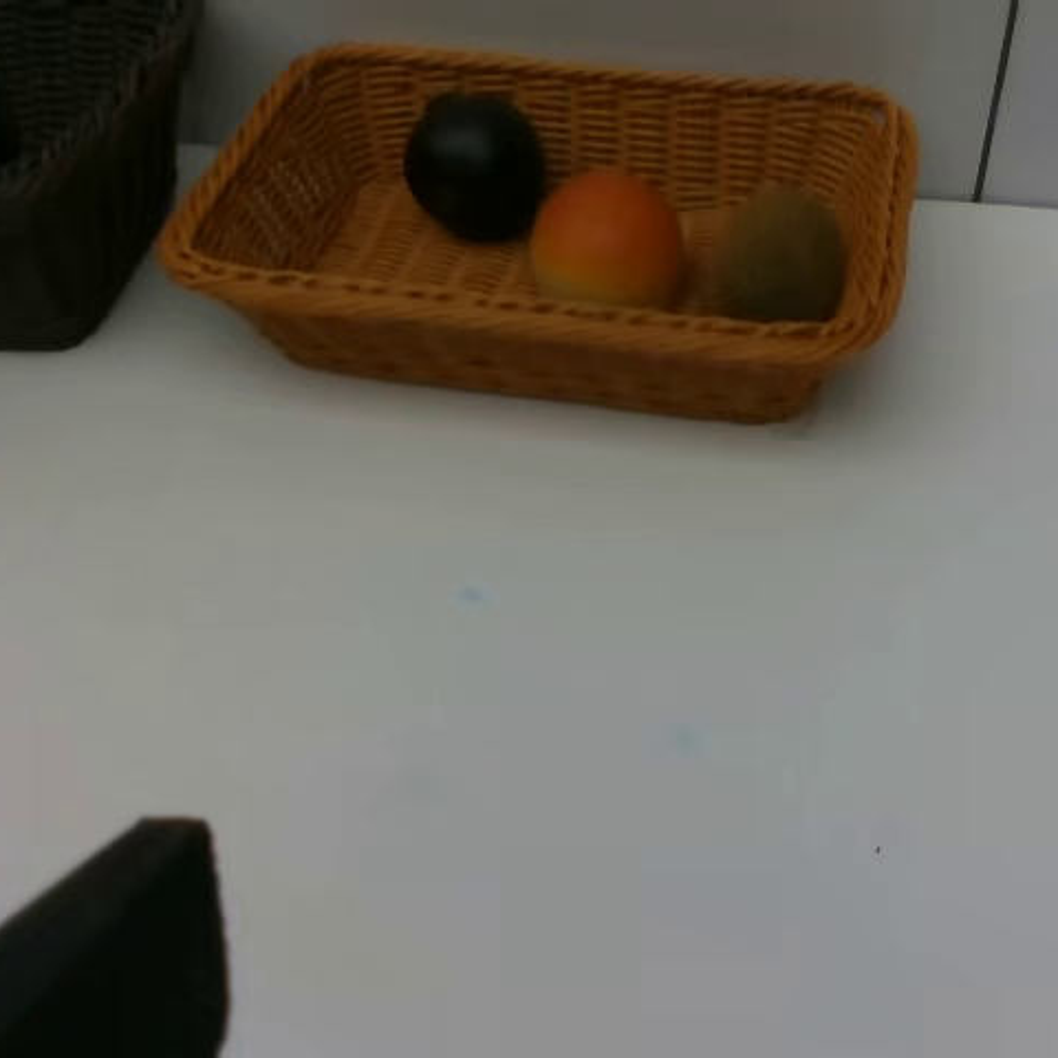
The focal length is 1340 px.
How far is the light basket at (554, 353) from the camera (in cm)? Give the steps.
Actual size ~ 29.8 cm
Edge pixels: (178, 200), (905, 262)
Apparent size = sqrt((905 - 178)**2 + (262 - 200)**2) = 730 px
Depth = focal length * actual size / apparent size = 1340 * 29.8 / 730 = 54.7 cm
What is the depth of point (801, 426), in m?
0.552
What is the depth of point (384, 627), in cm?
48.2
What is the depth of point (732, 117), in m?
0.641
